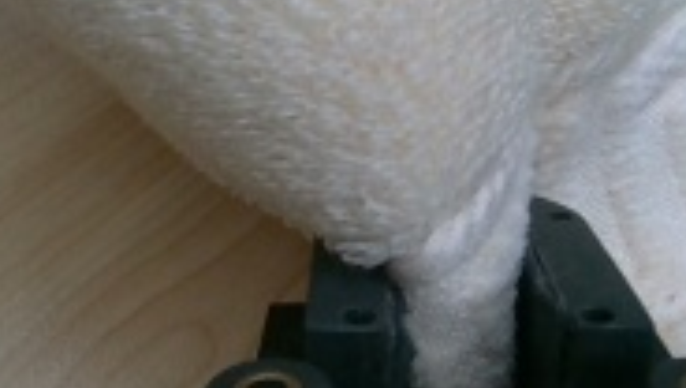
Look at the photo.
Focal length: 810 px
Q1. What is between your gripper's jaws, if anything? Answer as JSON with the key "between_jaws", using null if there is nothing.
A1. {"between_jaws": "cream-coloured towel"}

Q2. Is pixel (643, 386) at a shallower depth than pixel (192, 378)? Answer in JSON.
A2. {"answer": true}

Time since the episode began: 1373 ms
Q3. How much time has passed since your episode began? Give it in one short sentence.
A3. 1373 ms have passed since the episode began.

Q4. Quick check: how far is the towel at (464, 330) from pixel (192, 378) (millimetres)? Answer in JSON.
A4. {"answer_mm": 65}

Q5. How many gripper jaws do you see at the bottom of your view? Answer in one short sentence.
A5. I see two gripper jaws.

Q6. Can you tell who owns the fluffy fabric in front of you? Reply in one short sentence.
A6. No, I can't tell who owns it from the photo.

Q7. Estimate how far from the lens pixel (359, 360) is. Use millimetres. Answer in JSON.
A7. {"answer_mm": 74}

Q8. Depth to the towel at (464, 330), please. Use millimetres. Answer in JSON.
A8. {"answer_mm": 86}

